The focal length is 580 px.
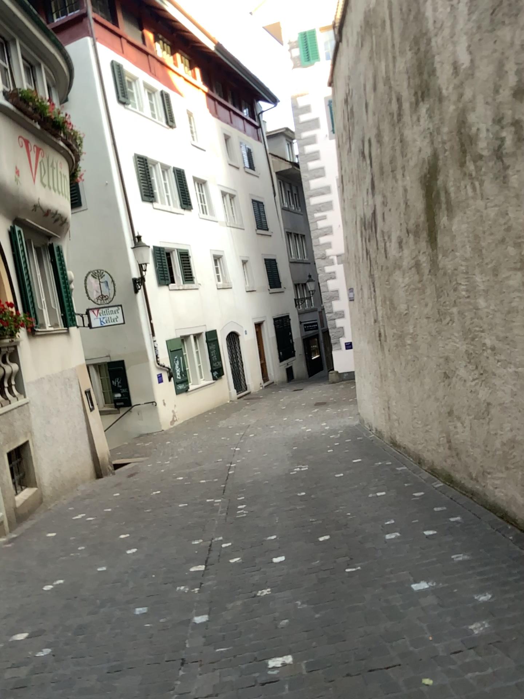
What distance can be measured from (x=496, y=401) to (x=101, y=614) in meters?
3.03

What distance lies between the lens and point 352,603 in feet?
10.6

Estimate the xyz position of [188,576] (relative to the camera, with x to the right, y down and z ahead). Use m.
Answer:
(-0.53, 1.72, 4.24)

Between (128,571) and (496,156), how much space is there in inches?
157

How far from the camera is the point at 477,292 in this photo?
163 inches

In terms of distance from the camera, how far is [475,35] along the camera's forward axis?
3.63 meters

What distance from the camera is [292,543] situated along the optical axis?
4.57 metres

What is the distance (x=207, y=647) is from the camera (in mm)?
3023

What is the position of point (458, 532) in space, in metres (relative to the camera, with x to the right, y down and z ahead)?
(1.40, 1.35, 4.11)

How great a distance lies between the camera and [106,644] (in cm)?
327

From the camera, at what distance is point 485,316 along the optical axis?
4.10 metres

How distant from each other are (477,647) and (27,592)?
10.8 ft

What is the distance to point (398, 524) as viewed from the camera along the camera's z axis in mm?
4535

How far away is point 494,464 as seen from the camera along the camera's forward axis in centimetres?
423

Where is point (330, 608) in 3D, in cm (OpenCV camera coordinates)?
(39, 148, 322)
